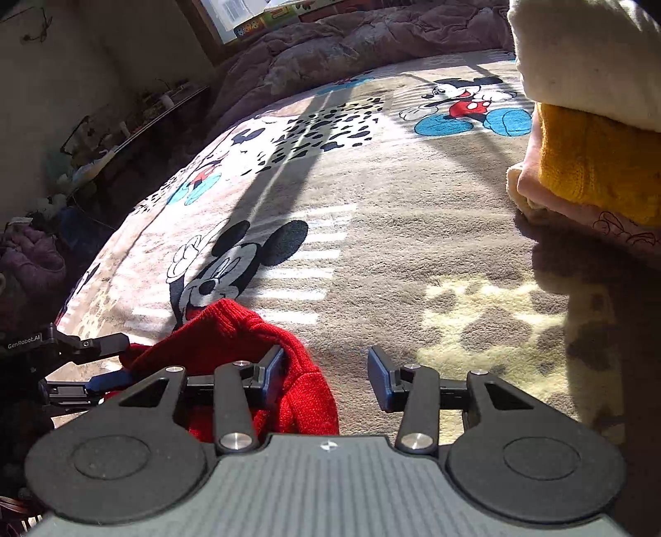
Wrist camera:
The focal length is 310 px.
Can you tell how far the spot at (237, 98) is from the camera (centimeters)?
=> 116.3 centimeters.
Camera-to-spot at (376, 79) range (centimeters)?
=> Roughly 72.9 centimeters from the viewpoint.
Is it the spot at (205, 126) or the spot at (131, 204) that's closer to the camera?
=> The spot at (131, 204) sits closer.
